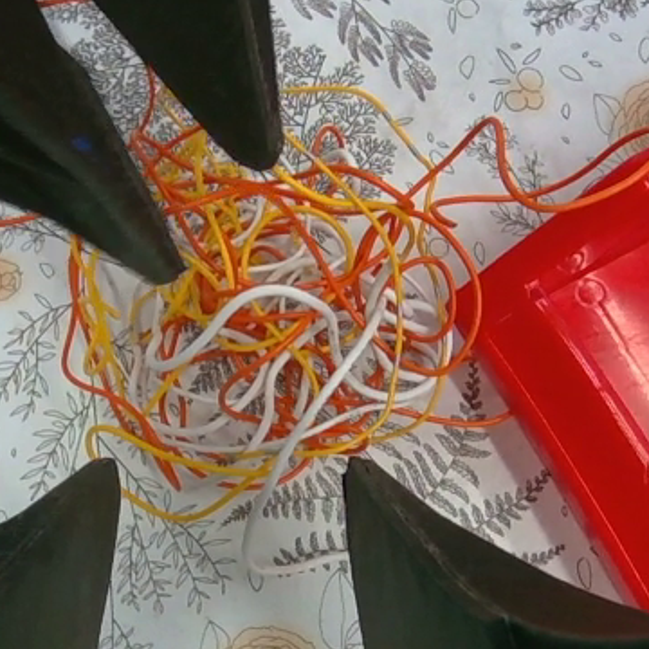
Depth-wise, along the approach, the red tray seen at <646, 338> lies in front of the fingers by 8.1 centimetres.
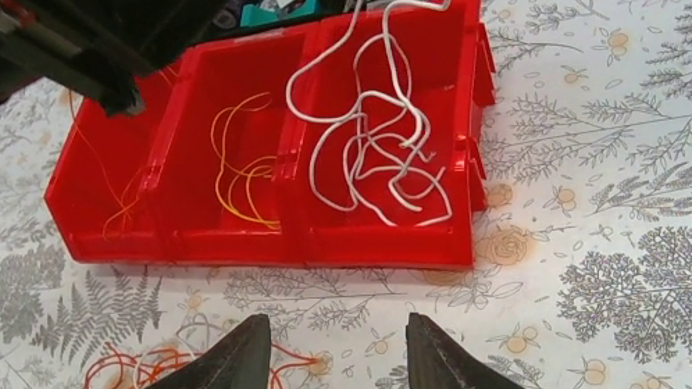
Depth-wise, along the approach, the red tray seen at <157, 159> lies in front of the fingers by 24.9 centimetres.
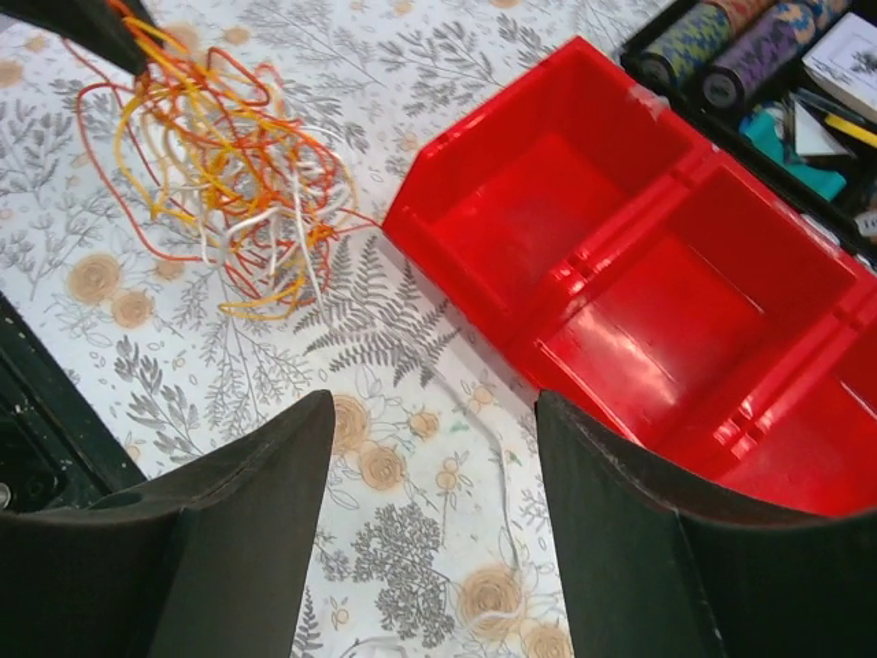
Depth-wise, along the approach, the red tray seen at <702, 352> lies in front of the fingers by 14.6 centimetres.
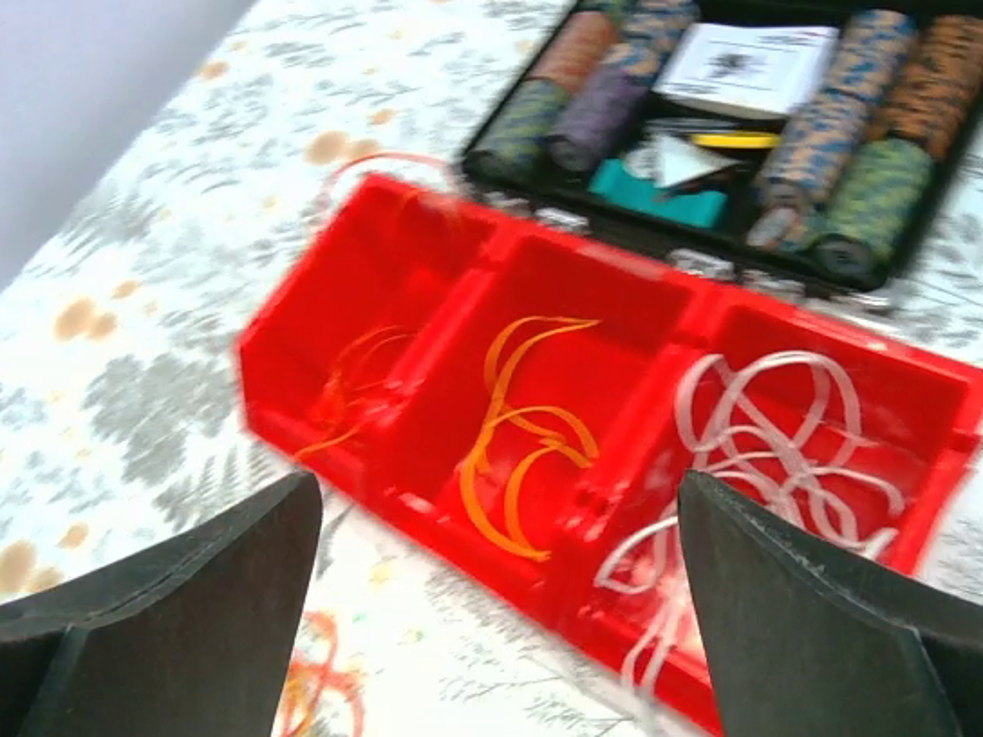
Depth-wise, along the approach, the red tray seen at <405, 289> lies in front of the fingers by 29.7 centimetres.
